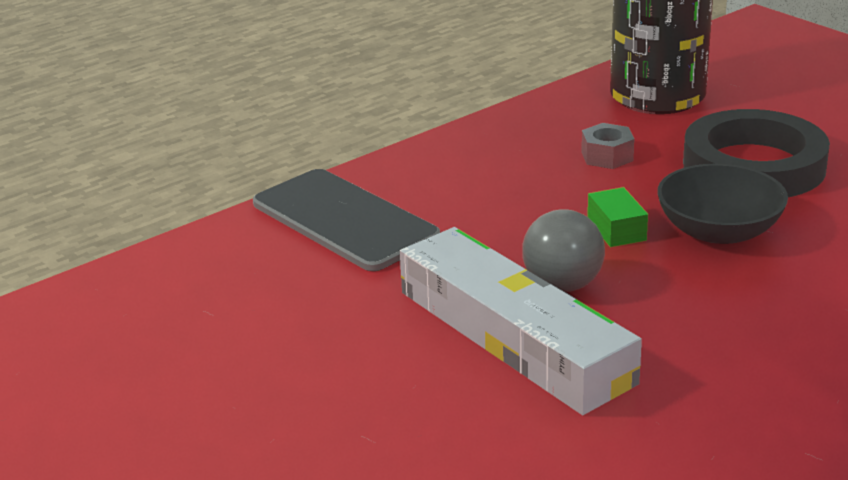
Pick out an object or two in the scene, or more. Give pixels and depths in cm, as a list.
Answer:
- block (618, 216): 99.9 cm
- bowl (721, 202): 104.3 cm

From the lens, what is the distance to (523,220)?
1.04 m

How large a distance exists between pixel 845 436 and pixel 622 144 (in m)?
0.36

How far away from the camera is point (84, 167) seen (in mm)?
2646

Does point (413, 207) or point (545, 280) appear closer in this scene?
point (545, 280)

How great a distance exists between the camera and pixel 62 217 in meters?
2.48

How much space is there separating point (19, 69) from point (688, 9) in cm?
224.2

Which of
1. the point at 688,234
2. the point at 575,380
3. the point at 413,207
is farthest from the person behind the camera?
the point at 413,207

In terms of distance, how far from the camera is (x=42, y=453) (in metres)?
0.82

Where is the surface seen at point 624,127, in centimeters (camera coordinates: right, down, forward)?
(16.4, -9.2, 112.8)

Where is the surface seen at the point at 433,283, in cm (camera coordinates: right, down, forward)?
(0.6, 2.9, 92.3)

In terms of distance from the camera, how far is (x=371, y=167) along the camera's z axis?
1.13m

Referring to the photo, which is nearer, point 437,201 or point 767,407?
point 767,407

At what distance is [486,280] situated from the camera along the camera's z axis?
90.5 cm

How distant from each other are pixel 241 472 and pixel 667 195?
0.40 meters

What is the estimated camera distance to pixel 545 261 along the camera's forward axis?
0.93 meters

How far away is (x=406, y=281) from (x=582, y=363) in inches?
6.84

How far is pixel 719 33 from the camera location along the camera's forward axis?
1346mm
